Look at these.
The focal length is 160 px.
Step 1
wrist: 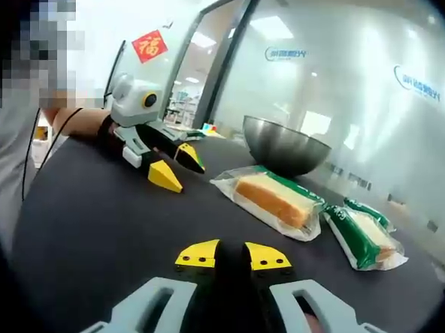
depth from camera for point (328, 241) 149 millimetres.
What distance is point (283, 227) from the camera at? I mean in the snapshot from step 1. 150 millimetres.
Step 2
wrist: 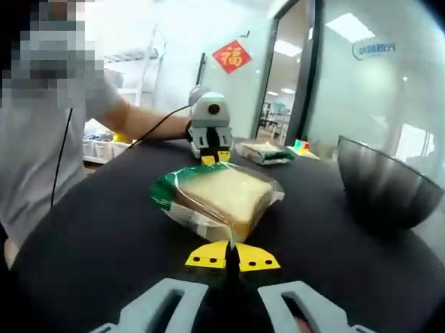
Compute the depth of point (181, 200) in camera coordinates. 133 millimetres.
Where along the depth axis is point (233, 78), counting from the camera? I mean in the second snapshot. 1532 millimetres.
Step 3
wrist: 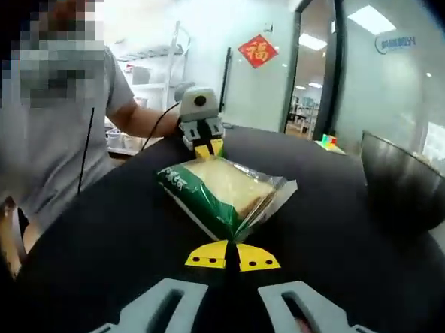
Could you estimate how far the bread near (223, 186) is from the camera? 150 millimetres.
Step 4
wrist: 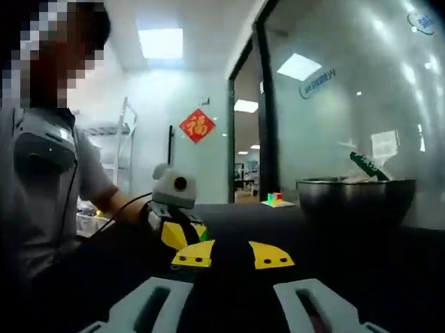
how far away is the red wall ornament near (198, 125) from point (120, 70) 1738 millimetres.
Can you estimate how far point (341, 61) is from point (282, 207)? 643 millimetres.
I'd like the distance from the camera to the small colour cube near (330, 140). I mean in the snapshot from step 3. 552 millimetres.
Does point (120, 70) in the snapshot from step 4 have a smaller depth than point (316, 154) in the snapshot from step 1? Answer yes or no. No.
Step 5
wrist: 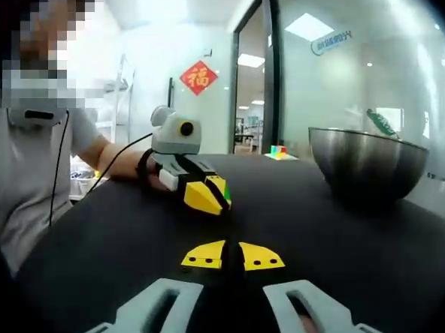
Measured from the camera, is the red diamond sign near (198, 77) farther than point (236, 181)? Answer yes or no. Yes.
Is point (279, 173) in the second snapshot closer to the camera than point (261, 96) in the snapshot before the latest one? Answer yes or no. Yes.
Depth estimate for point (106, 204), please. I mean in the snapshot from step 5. 192 millimetres.
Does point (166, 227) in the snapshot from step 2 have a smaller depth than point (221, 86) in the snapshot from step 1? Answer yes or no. Yes.
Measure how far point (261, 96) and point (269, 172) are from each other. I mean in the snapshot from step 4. 500 millimetres.
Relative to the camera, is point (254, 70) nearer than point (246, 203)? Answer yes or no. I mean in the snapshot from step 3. No.
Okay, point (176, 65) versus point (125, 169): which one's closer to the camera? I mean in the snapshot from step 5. Point (125, 169).
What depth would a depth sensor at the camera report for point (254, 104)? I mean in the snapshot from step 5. 1633 millimetres.
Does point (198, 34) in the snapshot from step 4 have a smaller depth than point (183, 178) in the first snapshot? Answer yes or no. No.
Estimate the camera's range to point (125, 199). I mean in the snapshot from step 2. 167 millimetres.
